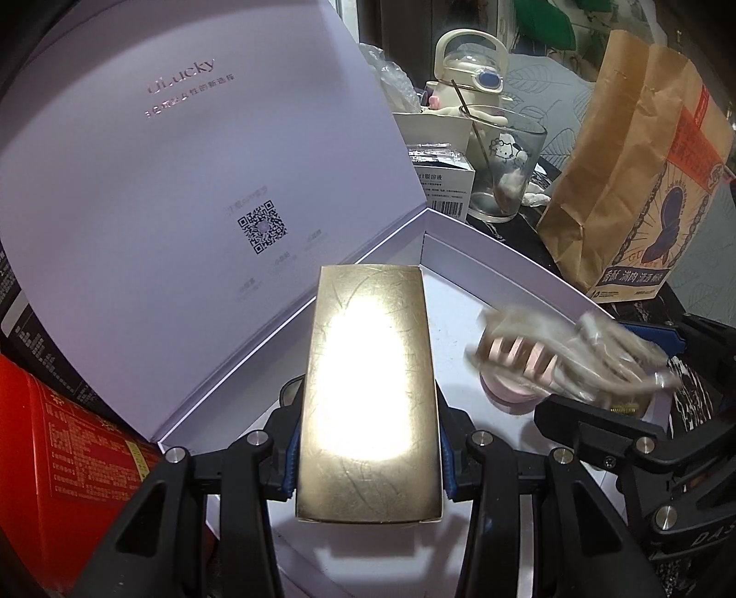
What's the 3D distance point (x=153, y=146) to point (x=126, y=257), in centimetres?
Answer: Straight line: 4.7 cm.
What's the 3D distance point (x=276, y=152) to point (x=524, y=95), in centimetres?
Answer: Straight line: 62.3 cm.
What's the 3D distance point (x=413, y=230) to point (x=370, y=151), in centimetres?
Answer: Straight line: 6.3 cm.
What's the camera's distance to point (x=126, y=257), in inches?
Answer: Around 3.2 in.
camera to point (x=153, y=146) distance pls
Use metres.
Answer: 0.076 m.
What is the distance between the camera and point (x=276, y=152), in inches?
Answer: Around 4.4 in.
